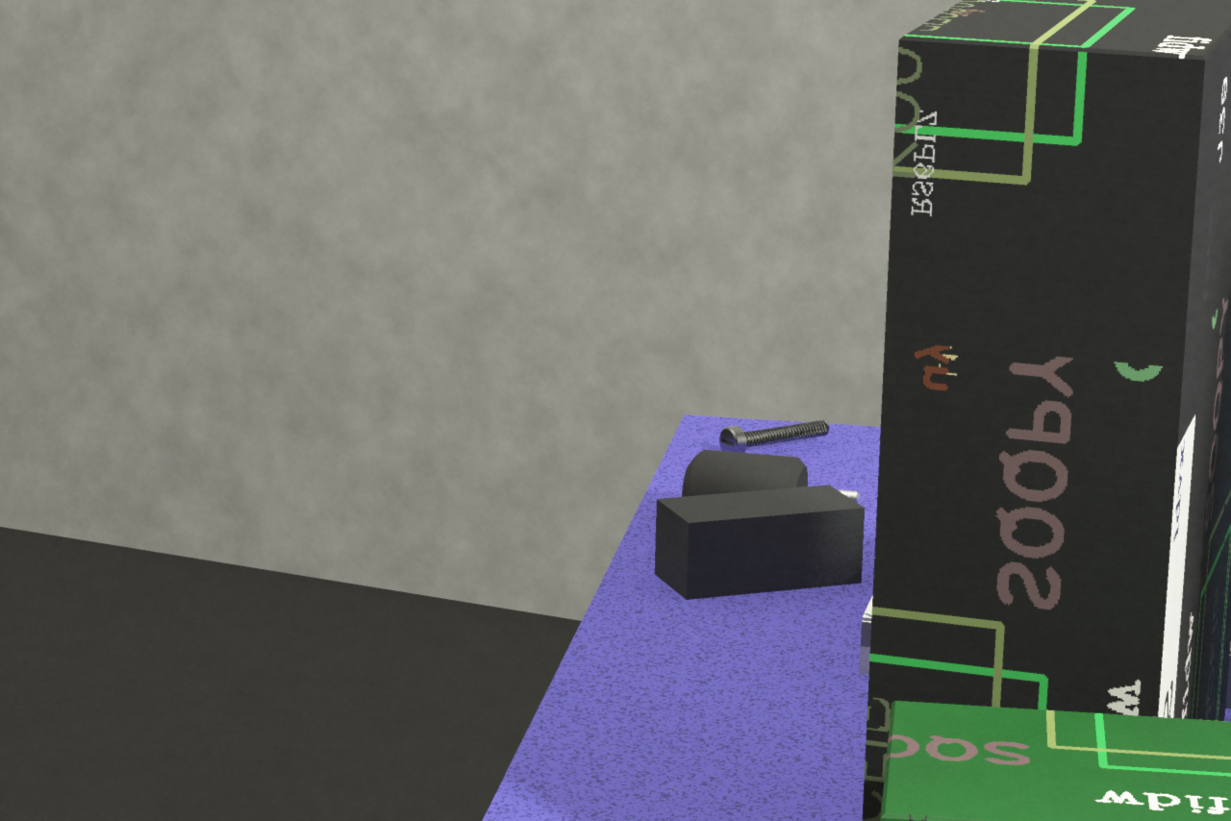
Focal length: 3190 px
Find the depth of the spot at pixel (856, 153).
Options: 693 cm | 92 cm | 353 cm | 180 cm
353 cm
how far is it the bolt at (769, 435) to the block at (759, 541)
Options: 8 cm | 17 cm
17 cm
Estimate how far from the lens the block at (759, 541) is.
Options: 143 cm | 100 cm | 70 cm
100 cm
